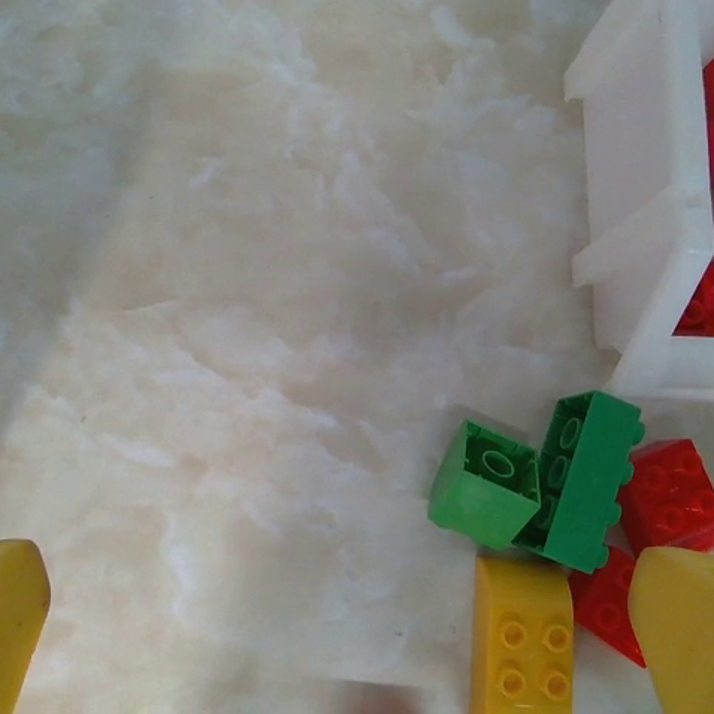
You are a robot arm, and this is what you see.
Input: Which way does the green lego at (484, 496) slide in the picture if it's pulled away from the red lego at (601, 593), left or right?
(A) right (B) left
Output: (B) left
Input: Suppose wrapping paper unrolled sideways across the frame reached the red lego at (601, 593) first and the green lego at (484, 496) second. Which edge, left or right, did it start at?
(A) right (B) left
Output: (A) right
